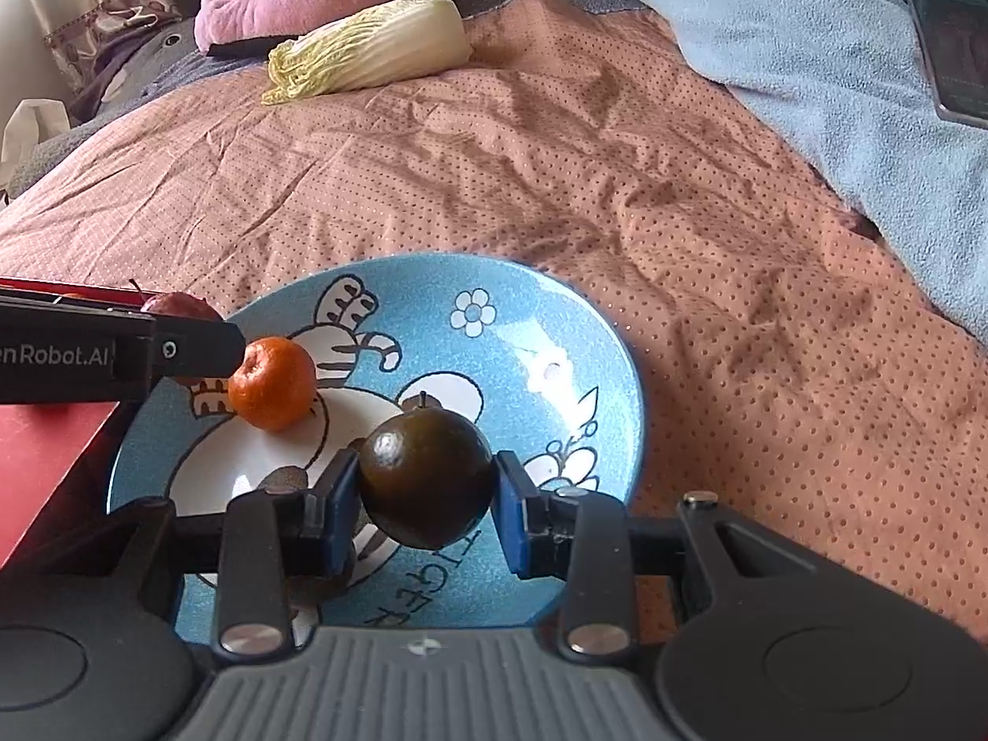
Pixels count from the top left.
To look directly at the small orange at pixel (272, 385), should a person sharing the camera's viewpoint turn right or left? left
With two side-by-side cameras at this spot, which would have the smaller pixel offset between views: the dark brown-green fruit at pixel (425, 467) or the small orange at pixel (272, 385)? the small orange
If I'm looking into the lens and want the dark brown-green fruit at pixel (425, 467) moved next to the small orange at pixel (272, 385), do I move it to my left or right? right
